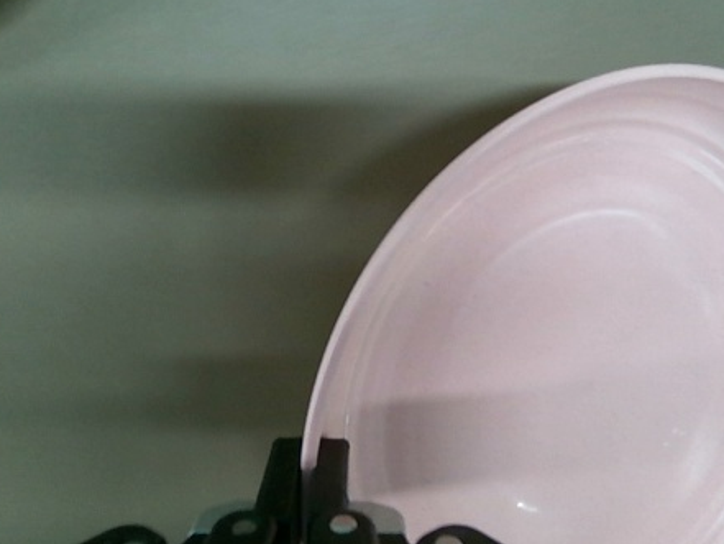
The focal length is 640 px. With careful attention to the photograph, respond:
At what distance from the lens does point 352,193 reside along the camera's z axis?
193 mm

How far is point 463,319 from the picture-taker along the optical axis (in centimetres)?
19.8

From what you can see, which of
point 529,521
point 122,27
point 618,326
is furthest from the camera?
point 529,521

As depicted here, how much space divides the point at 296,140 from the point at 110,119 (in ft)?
0.177

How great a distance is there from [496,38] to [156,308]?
0.132 meters

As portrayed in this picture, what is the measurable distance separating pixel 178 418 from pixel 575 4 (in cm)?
17.9

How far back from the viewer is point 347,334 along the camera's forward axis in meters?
0.185

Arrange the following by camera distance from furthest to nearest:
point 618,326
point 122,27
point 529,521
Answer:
point 529,521 → point 618,326 → point 122,27

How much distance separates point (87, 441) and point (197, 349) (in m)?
0.051

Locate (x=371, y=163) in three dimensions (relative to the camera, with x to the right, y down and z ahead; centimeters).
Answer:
(0.3, -3.3, 19.0)

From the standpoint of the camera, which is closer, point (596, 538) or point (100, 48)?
point (100, 48)

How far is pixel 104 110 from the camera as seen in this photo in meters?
0.179

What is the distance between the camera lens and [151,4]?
0.171 metres

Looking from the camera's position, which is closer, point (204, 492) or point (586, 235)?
point (586, 235)

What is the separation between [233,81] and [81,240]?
0.068 meters

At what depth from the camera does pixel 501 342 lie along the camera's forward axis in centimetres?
20.1

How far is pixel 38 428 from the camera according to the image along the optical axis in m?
0.211

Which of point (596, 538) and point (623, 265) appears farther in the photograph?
point (596, 538)

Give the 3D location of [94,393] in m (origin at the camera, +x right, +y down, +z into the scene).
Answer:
(-0.088, 0.040, 0.208)

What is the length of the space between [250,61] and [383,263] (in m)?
0.069

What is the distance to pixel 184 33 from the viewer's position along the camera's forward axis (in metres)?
0.174

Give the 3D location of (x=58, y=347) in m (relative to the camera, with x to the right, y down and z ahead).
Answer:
(-0.097, 0.024, 0.202)

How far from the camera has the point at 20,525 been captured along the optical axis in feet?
0.733
